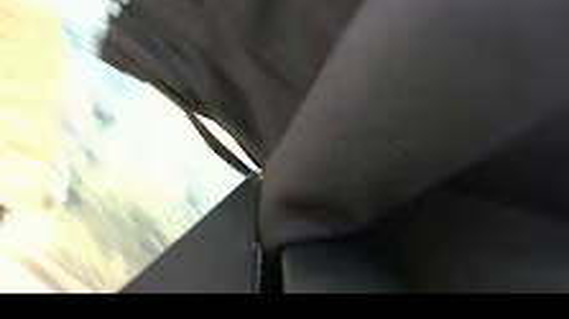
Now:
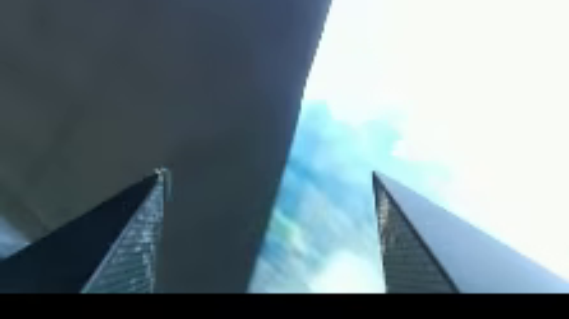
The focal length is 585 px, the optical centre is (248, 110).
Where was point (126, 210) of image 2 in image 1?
on the gripper
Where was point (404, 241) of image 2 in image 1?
on the gripper
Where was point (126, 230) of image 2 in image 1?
on the gripper
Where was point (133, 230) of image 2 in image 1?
on the gripper
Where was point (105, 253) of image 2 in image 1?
on the gripper
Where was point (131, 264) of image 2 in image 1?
on the gripper
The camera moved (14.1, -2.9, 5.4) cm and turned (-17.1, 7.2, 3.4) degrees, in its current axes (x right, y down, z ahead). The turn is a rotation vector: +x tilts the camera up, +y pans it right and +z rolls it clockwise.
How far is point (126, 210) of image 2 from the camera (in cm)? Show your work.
Match in image 1: it moves with the camera, so can't triangulate
Depth ≈ 13.6 cm
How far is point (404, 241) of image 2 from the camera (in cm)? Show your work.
Match in image 1: it moves with the camera, so can't triangulate
Depth ≈ 13.8 cm
